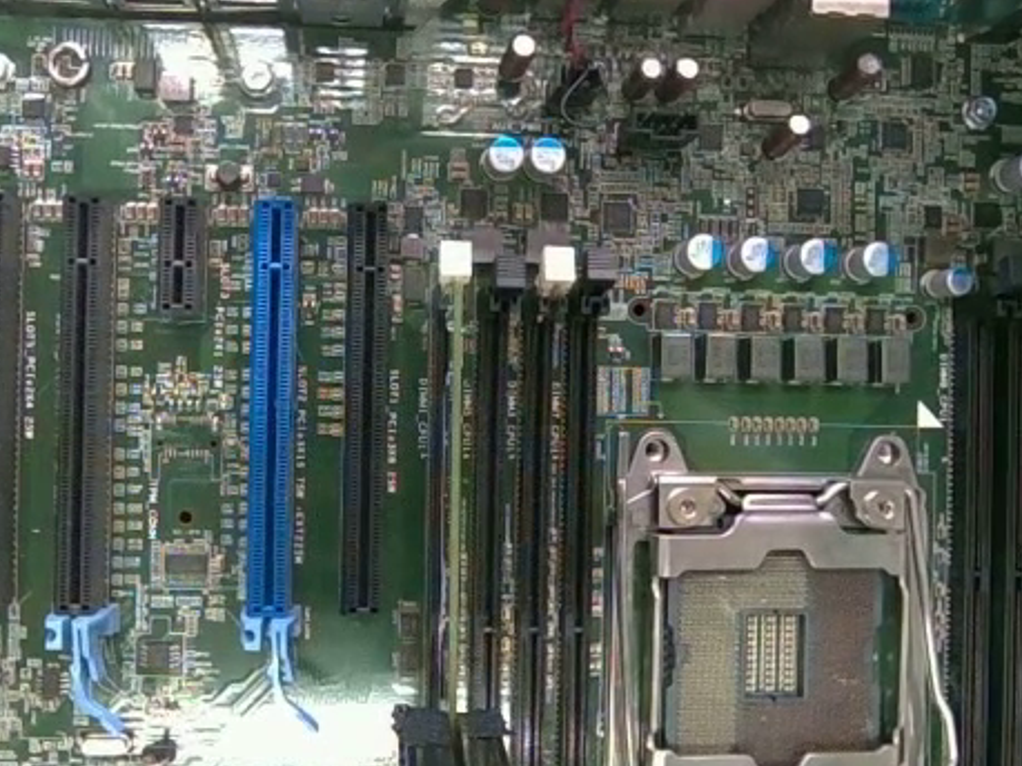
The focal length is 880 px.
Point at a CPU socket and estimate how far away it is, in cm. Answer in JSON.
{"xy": [778, 706], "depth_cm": 20.2}
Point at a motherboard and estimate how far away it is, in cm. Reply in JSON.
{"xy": [263, 390], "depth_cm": 19.0}
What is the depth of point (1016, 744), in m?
0.205
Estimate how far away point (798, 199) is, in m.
0.206
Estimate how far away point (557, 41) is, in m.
0.202
